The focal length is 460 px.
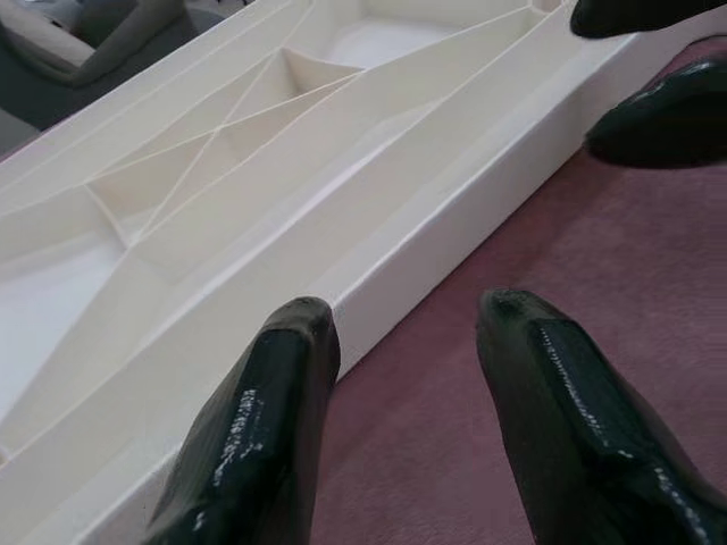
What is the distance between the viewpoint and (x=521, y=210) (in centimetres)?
18.8

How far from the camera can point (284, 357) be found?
0.223 feet

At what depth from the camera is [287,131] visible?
219 mm

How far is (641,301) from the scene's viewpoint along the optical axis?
0.497 feet

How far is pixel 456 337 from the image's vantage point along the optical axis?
0.160 metres

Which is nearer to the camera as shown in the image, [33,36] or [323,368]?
[323,368]

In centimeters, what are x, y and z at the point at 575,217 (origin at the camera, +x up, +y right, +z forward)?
(2.0, 8.0, 17.9)

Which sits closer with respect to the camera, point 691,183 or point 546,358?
point 546,358

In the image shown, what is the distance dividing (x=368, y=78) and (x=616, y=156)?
133mm

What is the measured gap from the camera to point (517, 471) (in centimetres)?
8.1

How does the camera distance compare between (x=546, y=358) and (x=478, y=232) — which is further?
(x=478, y=232)

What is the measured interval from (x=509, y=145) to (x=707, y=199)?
0.075 meters

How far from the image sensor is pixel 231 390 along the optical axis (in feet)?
0.212

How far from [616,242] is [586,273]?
0.017 m

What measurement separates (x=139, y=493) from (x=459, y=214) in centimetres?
12.2

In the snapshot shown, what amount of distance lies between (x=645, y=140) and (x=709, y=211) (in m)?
0.055

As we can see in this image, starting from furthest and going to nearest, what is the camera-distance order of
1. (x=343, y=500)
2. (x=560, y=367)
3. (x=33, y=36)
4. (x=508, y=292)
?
(x=33, y=36) > (x=343, y=500) > (x=508, y=292) > (x=560, y=367)

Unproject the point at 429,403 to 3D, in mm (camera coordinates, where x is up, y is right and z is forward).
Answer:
(-43, 20, 150)

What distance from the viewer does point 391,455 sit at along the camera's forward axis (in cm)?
14.4

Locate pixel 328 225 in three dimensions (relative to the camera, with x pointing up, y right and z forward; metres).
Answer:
(0.016, -0.015, 0.168)

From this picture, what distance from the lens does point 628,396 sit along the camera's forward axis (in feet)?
0.201

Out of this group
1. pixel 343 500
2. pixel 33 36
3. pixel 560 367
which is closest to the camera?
pixel 560 367

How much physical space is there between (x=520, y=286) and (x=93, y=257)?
0.706ft
